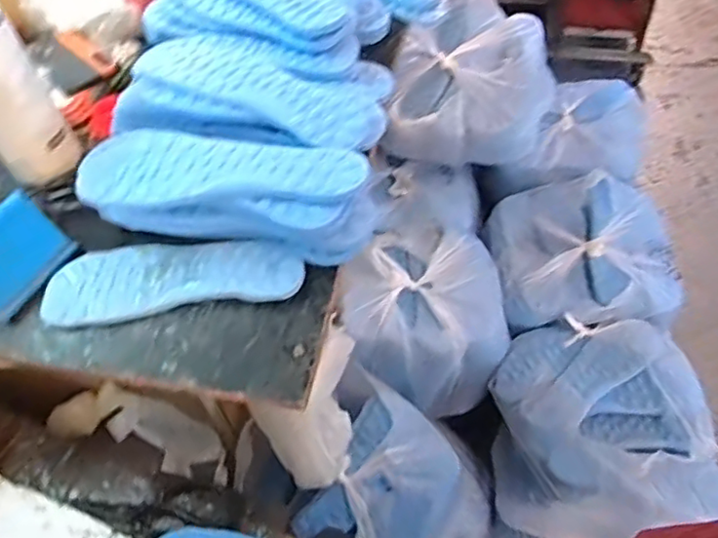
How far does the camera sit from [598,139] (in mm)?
1160

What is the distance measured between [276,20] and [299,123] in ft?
0.57

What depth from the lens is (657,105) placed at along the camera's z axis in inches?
71.41

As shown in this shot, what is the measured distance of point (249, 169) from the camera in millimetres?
526

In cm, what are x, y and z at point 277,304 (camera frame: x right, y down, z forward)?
(-7.3, 3.2, 54.3)

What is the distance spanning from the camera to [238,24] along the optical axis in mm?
697

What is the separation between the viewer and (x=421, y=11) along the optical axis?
789 millimetres

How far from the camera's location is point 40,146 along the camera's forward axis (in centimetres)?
61.9

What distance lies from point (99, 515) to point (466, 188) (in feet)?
2.73

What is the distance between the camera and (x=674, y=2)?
80.43 inches

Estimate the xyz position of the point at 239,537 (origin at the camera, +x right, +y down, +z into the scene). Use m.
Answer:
(-0.112, 0.252, 0.567)

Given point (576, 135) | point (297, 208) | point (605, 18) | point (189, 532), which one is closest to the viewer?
point (297, 208)

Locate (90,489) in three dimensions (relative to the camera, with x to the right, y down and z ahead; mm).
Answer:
(-285, 234, 640)

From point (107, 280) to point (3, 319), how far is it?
9.7 cm

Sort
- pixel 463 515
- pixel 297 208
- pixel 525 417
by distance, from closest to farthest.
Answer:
pixel 297 208
pixel 525 417
pixel 463 515

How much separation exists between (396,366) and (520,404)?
19.6 cm

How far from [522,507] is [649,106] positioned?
1.36 metres

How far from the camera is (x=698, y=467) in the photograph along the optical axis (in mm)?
841

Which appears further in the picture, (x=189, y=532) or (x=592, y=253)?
(x=592, y=253)

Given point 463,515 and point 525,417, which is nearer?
point 525,417

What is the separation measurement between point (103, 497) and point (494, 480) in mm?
671

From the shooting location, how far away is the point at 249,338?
529 millimetres

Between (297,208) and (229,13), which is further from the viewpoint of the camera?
(229,13)
